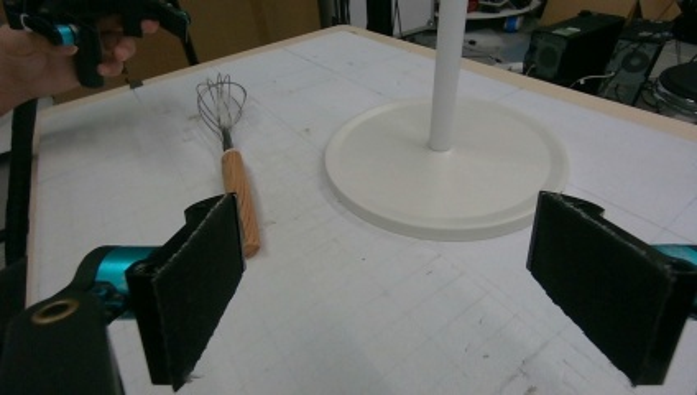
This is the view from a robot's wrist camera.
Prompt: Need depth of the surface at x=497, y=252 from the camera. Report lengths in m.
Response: 0.232

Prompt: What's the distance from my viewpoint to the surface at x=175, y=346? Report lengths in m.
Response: 0.066

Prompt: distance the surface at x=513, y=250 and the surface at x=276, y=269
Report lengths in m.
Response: 0.157

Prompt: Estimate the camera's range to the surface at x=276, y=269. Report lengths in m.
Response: 0.242

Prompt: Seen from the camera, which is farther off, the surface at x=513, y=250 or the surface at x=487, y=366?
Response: surface at x=513, y=250

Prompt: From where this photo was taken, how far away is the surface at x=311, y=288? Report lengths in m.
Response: 0.227

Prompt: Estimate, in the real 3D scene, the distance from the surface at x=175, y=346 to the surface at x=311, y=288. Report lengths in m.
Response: 0.164

